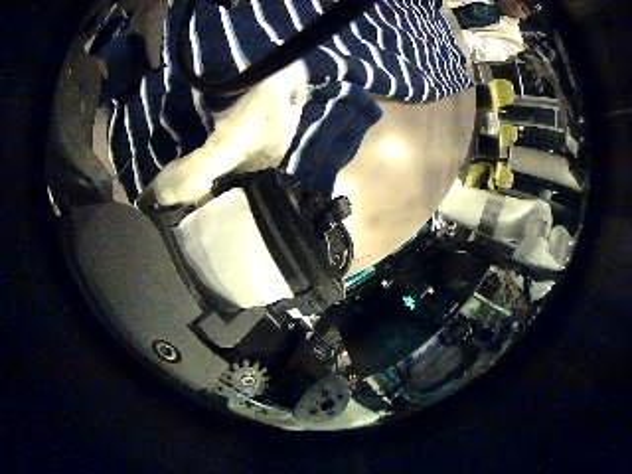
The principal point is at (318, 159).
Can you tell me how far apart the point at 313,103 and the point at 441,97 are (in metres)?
0.185

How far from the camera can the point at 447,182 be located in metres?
0.206

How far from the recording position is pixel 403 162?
15.8 centimetres

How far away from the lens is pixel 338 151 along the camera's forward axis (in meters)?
0.119

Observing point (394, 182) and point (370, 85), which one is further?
point (394, 182)

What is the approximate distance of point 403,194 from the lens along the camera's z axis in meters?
0.165

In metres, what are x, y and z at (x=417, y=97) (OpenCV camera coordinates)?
(0.112, -0.070, 0.141)

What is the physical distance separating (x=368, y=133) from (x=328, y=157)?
0.049 metres

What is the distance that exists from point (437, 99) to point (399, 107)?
0.093 metres

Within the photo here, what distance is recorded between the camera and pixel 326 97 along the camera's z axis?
4.09 inches

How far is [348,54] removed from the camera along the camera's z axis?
0.364 feet

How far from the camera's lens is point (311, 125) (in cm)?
11.0

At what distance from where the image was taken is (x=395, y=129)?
147 mm

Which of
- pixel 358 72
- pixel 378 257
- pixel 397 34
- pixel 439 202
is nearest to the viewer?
pixel 358 72

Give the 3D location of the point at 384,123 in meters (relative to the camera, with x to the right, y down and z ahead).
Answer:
(0.066, -0.037, 0.141)

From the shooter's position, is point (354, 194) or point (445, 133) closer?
point (354, 194)

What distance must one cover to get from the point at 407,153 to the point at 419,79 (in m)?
0.084

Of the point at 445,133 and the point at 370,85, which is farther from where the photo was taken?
the point at 445,133

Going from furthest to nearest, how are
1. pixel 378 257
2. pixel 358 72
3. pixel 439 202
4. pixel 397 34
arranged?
pixel 439 202, pixel 378 257, pixel 397 34, pixel 358 72

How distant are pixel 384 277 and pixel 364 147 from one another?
0.297 m

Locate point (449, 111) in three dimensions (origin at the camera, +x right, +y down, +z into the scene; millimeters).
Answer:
(213, -79, 185)

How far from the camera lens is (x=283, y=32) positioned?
92 millimetres

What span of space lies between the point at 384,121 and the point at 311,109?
0.259 ft
